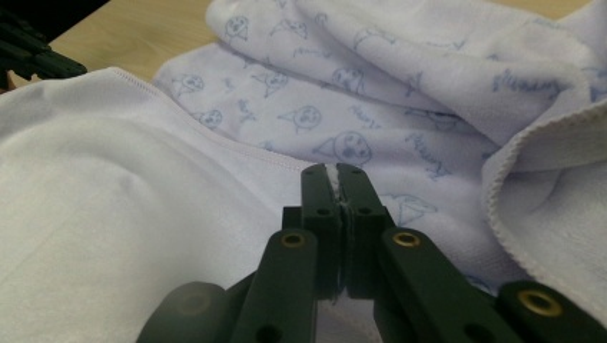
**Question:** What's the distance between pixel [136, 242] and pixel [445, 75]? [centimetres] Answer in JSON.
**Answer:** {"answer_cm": 18.0}

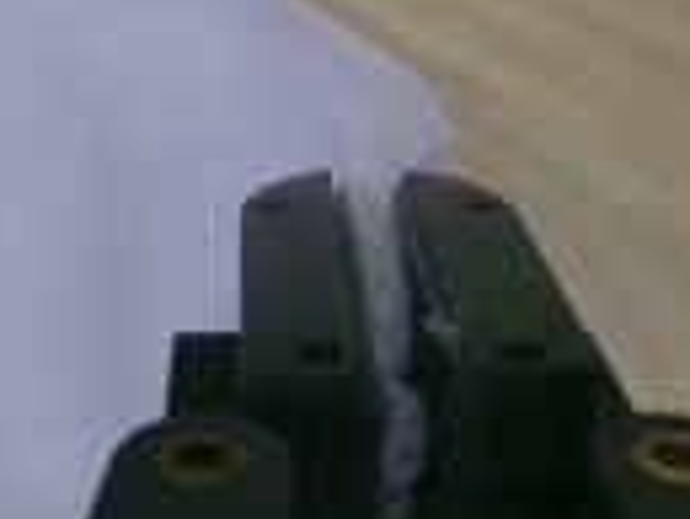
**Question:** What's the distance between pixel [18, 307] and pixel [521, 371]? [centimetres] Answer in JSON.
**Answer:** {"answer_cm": 7.8}

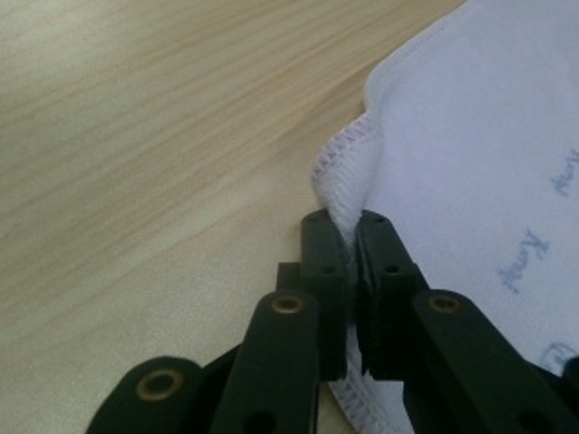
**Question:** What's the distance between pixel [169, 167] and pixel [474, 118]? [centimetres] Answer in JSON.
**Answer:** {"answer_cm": 12.1}

